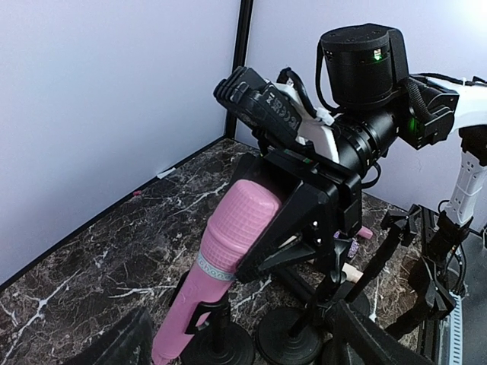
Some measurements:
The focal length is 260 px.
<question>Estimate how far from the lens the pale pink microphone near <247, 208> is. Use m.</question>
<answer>0.168</answer>
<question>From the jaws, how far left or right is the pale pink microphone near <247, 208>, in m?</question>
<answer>0.004 right</answer>
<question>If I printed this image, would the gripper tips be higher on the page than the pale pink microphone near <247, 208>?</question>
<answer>no</answer>
